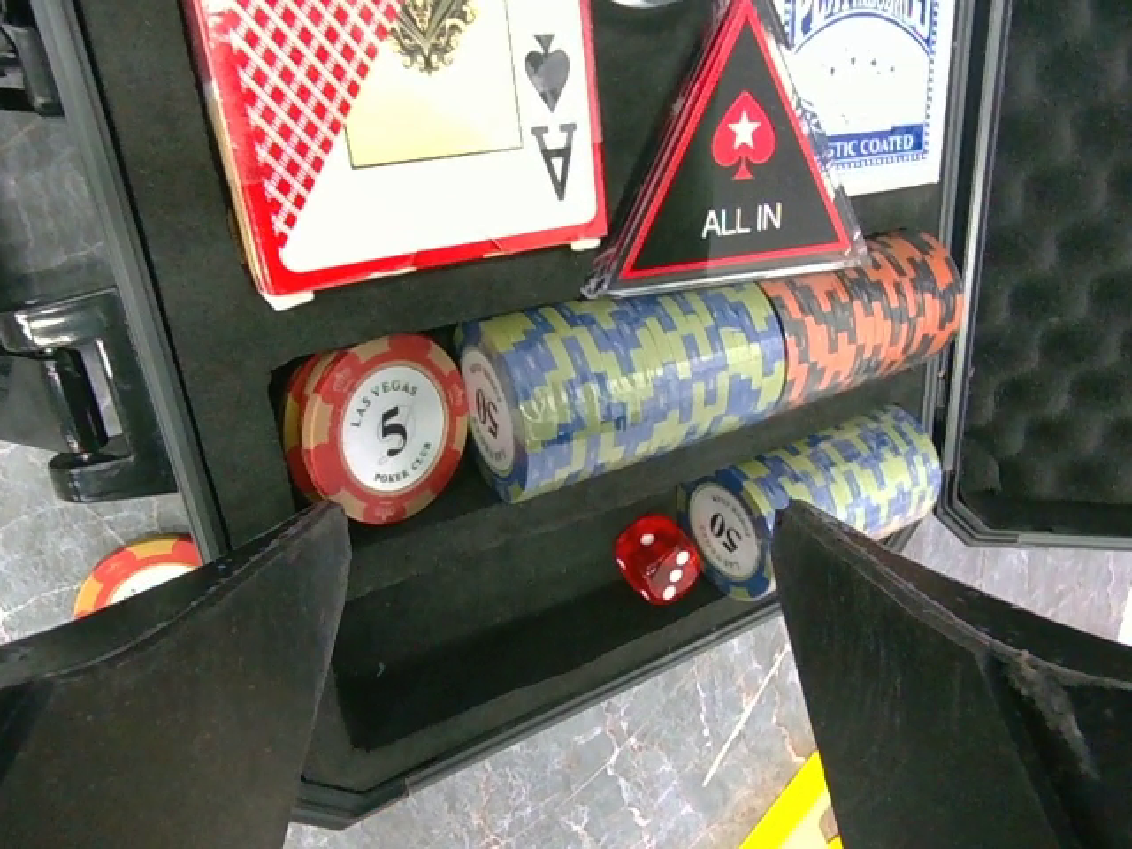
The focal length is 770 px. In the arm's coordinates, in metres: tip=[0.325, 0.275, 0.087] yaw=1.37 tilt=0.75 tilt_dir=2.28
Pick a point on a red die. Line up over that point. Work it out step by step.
Red die: pixel (655, 549)
Spot straight below the gripper: (535, 496)
Gap right in the picture ≈ 0.048 m
Gap up in the picture ≈ -0.033 m
Picture right, in the arm's axes = (cos(yaw), sin(yaw)) = (cos(1.37), sin(1.37)) = (0.199, 0.980)
Picture up, in the arm's axes = (-sin(yaw), cos(yaw)) = (-0.980, 0.199)
Move = gap right × picture right + gap up × picture up = 0.048 × (0.199, 0.980) + (-0.033) × (-0.980, 0.199) = (0.042, 0.040) m
Target = tip + move = (0.325, 0.275) + (0.042, 0.040) = (0.367, 0.315) m
Length of the move = √(0.042² + 0.040²) = 0.058 m
Lined up before moving (within 0.02 m)? 0.058 ≥ 0.02, so no
